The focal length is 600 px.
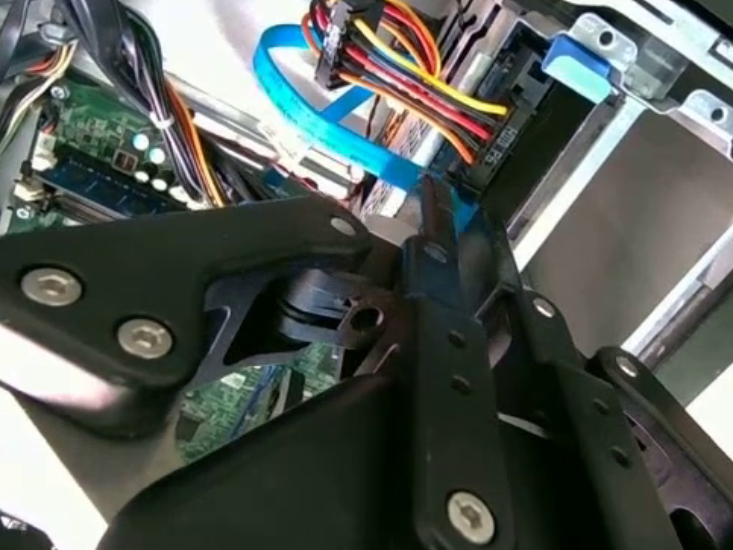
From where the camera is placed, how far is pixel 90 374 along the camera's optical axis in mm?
69

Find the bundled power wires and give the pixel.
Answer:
[412, 58]

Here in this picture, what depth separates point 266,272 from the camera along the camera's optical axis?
3.89 inches

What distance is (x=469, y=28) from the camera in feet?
0.618

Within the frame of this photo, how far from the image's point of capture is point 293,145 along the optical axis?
10.14 inches

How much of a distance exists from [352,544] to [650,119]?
0.788 ft

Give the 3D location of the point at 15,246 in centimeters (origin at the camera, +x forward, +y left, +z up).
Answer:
(7.8, 4.4, 0.4)

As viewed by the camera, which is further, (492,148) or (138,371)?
(492,148)

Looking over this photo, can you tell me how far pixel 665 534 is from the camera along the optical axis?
0.246 ft

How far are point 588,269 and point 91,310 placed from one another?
0.218 m

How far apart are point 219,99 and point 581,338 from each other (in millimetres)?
209

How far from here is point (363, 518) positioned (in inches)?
2.79

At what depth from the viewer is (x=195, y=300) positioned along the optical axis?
83mm

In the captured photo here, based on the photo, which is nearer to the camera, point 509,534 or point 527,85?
point 509,534

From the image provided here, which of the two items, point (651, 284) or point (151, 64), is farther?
point (151, 64)

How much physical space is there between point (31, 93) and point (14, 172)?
0.188ft

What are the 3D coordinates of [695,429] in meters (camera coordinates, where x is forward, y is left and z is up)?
(0.108, -0.061, -0.029)

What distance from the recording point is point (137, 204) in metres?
0.303
